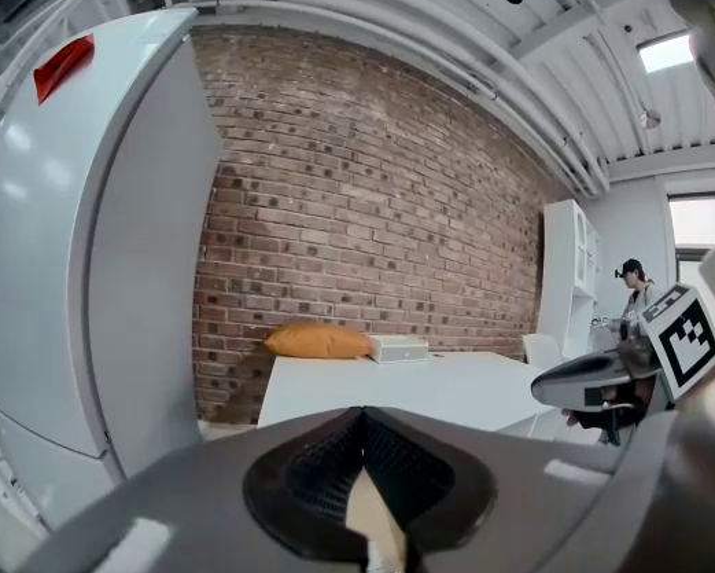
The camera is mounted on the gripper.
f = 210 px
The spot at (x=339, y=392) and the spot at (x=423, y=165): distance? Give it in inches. roughly 46.0 in
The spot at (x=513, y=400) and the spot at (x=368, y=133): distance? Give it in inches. roughly 51.0 in
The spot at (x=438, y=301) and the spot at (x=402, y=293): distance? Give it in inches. roughly 9.1 in
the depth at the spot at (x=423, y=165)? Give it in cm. roughly 105.1 cm
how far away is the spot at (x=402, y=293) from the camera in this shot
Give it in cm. roughly 100.6 cm
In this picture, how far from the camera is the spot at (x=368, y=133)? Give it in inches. roughly 37.5 in
